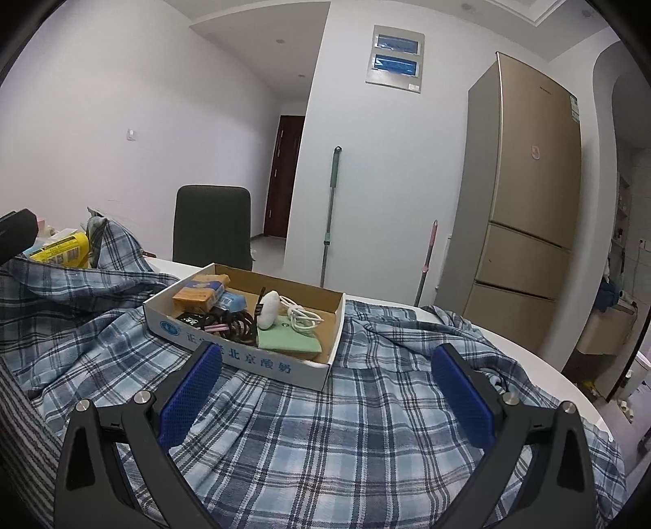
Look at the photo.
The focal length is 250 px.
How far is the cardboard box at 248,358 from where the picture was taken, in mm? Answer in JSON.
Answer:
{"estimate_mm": 242}
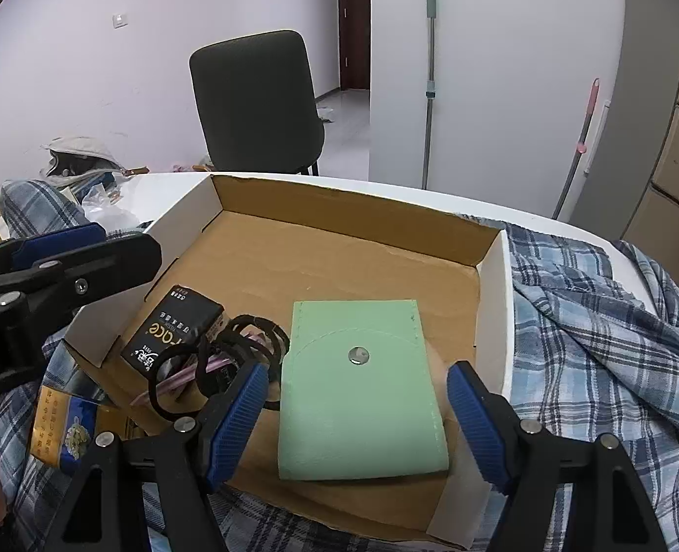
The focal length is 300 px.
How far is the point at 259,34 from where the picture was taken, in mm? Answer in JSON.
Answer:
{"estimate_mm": 634}
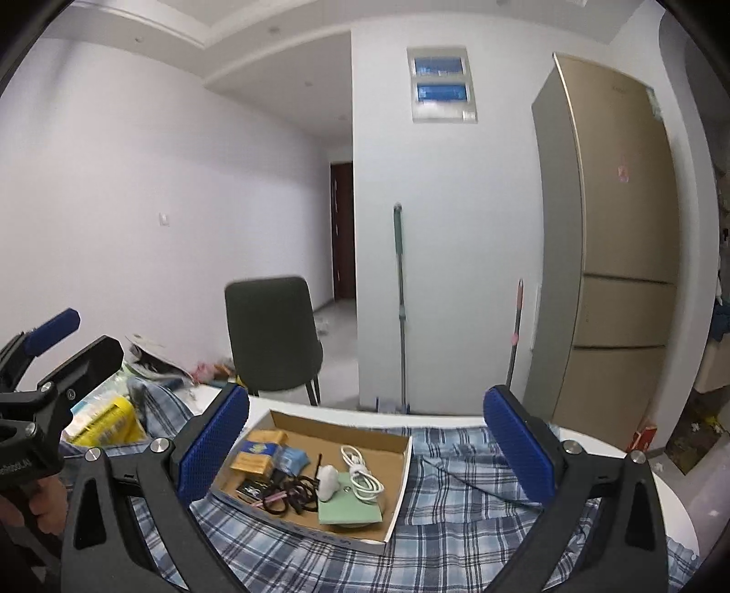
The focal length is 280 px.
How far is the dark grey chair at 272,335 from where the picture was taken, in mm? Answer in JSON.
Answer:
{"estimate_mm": 1135}
